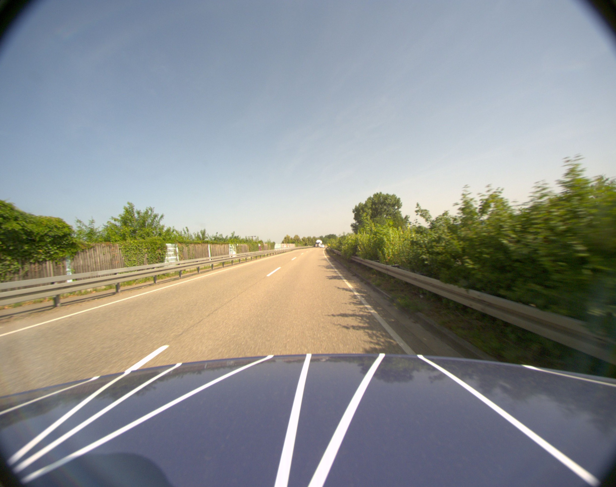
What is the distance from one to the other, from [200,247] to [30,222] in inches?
473

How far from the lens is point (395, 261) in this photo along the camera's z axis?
7.55 m

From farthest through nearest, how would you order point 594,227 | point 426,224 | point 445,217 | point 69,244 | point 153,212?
1. point 153,212
2. point 69,244
3. point 426,224
4. point 445,217
5. point 594,227

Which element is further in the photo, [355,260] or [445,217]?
[355,260]

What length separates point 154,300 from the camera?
7.22 m

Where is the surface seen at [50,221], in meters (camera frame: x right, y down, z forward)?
(-10.10, -0.96, 8.46)

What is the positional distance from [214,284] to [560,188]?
34.7 feet

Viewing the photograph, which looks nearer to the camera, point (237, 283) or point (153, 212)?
point (237, 283)

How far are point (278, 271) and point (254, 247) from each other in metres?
23.4

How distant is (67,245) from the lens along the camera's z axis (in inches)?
346

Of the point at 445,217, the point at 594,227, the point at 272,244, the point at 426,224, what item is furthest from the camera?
the point at 272,244

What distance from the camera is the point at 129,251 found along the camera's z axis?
474 inches

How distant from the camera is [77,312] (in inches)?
238

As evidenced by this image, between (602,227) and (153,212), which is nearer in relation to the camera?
(602,227)

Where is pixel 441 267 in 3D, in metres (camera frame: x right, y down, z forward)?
(2.35, 0.38, 3.86)

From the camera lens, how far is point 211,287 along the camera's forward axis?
9250mm

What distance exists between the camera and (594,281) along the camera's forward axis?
76.6 inches

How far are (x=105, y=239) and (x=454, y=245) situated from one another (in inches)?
703

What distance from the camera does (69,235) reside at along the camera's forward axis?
28.7 feet

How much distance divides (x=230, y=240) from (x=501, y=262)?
96.5 feet

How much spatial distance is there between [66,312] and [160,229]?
11056 millimetres

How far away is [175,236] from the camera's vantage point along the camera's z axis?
56.1ft

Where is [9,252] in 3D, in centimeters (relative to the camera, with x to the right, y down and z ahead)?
(-1006, 21, 727)
